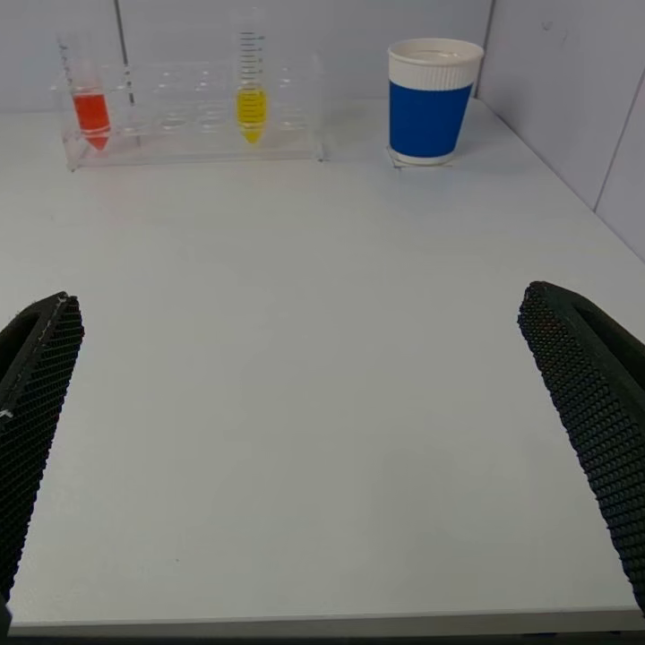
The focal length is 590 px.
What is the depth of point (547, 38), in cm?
50.7
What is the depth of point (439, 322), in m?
0.34
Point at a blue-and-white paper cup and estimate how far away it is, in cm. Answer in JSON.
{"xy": [433, 64], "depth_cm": 45.4}
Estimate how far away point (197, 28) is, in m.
0.63
